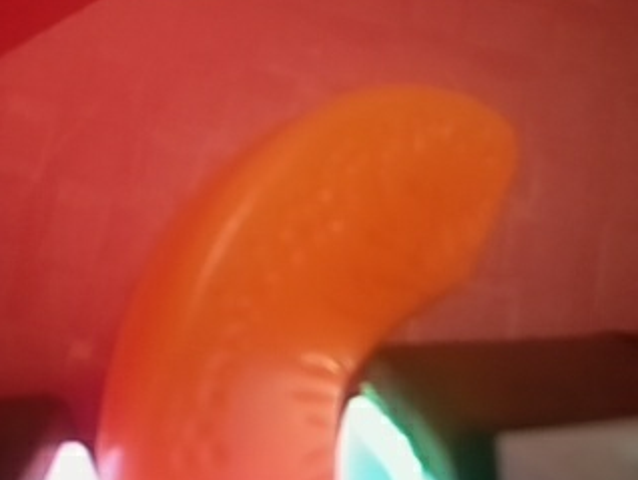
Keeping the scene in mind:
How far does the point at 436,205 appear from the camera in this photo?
69mm

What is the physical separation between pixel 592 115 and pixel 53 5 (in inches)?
2.43

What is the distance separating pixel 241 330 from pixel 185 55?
0.03 metres

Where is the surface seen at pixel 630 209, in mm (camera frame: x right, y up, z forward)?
(34, 3, 77)

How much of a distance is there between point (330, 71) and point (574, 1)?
30mm

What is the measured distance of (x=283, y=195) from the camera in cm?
6.5

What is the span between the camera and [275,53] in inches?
2.89

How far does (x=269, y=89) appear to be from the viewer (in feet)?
0.24

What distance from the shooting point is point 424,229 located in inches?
2.70

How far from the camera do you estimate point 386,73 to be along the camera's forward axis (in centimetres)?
7.5

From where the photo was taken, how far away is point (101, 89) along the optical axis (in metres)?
0.07

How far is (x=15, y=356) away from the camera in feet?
0.22

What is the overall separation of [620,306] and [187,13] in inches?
2.26

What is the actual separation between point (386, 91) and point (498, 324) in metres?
0.03

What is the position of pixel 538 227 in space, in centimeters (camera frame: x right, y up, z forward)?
(2.4, 0.1, 7.5)

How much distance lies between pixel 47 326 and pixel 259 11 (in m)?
0.04

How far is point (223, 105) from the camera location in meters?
0.07

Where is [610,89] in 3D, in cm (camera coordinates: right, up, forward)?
(3.3, 1.7, 7.8)
